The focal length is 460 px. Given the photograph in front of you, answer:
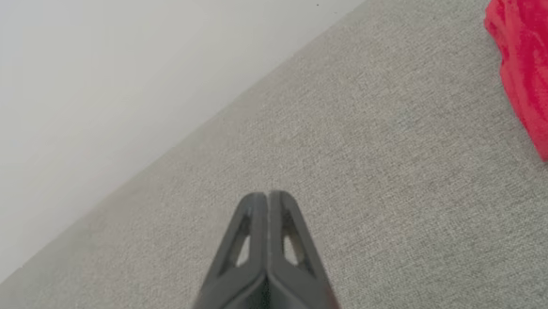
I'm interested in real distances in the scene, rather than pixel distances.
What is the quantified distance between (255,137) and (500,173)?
19.3cm

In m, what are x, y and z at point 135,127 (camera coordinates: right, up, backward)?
(-0.209, 0.041, -0.693)

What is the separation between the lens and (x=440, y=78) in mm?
257

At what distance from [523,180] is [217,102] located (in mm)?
530

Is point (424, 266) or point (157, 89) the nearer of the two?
point (424, 266)

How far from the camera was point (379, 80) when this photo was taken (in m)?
0.294

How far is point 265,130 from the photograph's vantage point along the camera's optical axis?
0.347 metres

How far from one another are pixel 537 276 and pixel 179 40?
548 mm

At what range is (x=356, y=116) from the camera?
28.3 centimetres

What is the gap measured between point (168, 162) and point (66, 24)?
288 mm

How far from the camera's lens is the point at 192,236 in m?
0.320

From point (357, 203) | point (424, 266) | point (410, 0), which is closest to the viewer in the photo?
point (424, 266)

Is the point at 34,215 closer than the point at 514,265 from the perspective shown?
No

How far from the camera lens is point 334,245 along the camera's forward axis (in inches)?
9.09

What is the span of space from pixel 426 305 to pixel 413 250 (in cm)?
2.6

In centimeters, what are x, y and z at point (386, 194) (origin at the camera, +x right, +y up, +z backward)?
(5.6, -2.0, -22.9)

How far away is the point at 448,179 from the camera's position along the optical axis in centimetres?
21.1

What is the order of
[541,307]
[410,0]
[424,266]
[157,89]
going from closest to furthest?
[541,307]
[424,266]
[410,0]
[157,89]

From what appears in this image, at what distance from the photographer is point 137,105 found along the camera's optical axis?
2.210ft

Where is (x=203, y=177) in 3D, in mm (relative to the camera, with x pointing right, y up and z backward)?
(-56, -18, -366)

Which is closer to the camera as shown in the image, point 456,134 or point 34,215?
point 456,134

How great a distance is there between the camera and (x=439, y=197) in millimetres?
209

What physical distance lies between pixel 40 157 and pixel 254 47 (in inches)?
14.64
